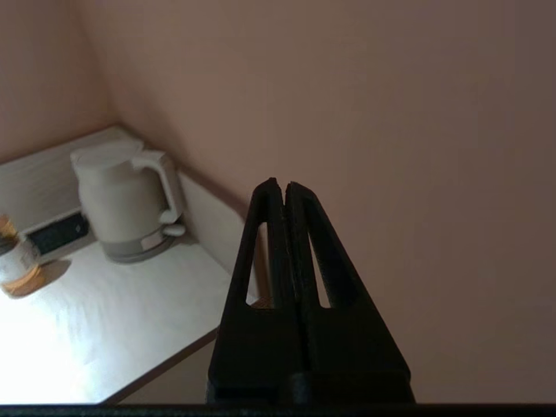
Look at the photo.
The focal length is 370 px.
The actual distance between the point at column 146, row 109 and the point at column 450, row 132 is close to 54.5 centimeters.
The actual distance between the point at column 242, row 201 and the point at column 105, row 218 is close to 25.9 centimeters.
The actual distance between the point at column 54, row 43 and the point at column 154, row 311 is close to 55.9 centimeters.
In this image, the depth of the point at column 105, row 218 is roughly 60.5 centimeters.
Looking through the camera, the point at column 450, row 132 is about 23.6 centimeters away.
